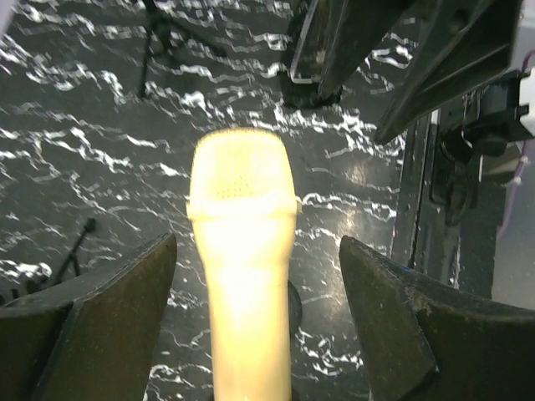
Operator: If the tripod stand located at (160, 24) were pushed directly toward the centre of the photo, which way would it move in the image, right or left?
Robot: right
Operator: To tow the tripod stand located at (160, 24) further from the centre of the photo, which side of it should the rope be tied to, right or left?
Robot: left
